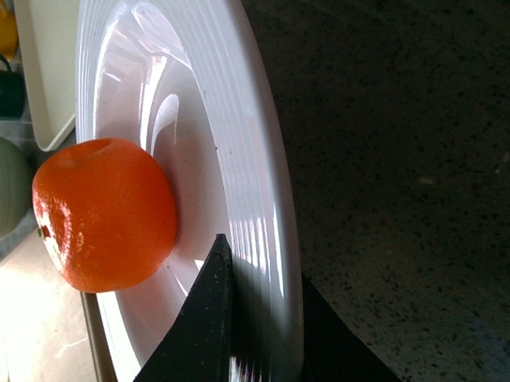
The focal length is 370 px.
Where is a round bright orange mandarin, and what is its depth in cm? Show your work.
Position in the image: (101, 194)
Edges: (82, 142), (130, 286)
Apparent span = √((130 − 82)² + (286 − 142)²) = 152 px
Physical span ≈ 6.4 cm
Depth = focal length × physical span / apparent span = 370 × 6.4 / 152 = 15.6 cm
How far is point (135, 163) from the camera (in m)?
0.156
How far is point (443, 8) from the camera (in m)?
0.123
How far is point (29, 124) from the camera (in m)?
0.448
